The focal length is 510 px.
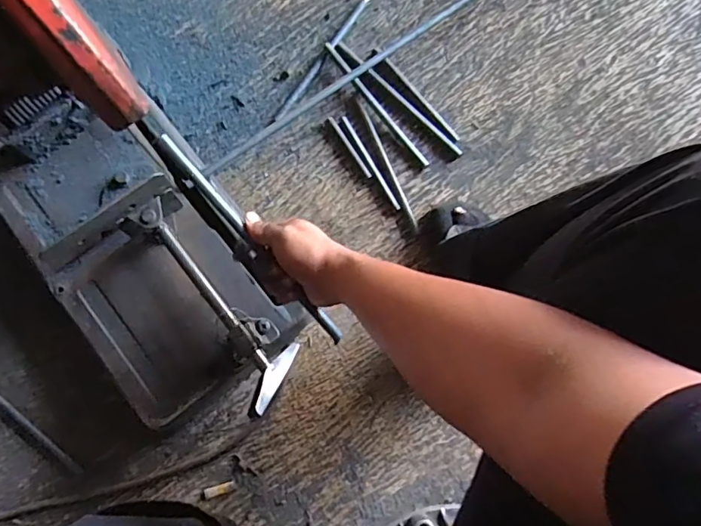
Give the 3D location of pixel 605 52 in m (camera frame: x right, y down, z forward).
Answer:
(0.387, -0.322, 0.807)

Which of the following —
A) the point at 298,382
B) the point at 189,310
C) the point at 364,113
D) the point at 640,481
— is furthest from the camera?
the point at 364,113

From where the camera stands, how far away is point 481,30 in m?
0.807

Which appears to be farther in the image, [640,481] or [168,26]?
[168,26]

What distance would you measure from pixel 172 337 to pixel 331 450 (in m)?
0.258

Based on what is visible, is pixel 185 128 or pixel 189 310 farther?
pixel 185 128

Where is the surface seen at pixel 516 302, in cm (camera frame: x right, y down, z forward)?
(10.5, 2.6, 33.4)

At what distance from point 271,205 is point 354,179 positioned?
0.419 ft

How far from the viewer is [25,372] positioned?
2.208 ft

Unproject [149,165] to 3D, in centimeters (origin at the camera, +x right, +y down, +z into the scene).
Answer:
(-26.7, -12.9, 65.8)

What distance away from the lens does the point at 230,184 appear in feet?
2.428

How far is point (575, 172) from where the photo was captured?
0.769 metres

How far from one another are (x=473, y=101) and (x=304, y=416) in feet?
1.726

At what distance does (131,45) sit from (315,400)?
1.996ft

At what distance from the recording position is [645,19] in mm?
824

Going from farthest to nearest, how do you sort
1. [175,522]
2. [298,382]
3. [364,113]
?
[364,113] > [298,382] > [175,522]

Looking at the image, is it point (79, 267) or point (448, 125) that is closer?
point (79, 267)

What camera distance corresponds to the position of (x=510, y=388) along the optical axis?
11.78 inches

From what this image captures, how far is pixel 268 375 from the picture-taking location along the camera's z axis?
58.0cm

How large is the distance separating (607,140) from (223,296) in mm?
601

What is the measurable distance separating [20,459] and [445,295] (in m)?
0.631

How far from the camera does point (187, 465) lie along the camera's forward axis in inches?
26.19

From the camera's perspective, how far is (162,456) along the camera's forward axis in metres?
0.666
